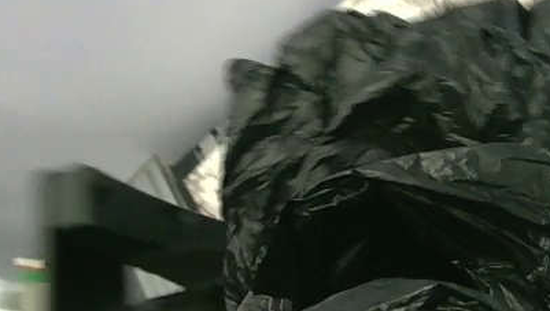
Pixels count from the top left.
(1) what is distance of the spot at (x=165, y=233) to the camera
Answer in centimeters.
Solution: It's about 20.6 centimeters away.
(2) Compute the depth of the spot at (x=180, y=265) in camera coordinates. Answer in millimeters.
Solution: 213 millimeters, roughly.
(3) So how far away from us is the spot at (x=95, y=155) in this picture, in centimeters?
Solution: It's about 72.6 centimeters away.
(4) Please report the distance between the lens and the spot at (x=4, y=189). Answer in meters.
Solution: The camera is 0.701 meters from the spot at (x=4, y=189).
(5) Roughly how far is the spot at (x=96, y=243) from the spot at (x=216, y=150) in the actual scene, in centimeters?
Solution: Best guess: 52.8 centimeters.
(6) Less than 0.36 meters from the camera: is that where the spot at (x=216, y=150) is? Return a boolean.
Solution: false
